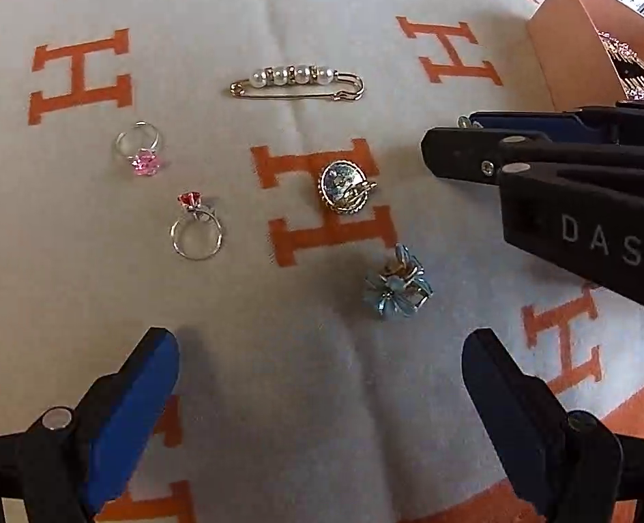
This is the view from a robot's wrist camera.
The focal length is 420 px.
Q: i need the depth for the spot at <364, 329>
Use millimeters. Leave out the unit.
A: 137
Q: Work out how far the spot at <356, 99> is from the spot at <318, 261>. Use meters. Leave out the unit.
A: 0.069
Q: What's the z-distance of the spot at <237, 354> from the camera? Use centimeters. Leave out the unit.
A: 12.6
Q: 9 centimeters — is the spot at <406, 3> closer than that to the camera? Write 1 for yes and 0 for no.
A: 0
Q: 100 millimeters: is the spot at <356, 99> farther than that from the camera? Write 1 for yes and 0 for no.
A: 1
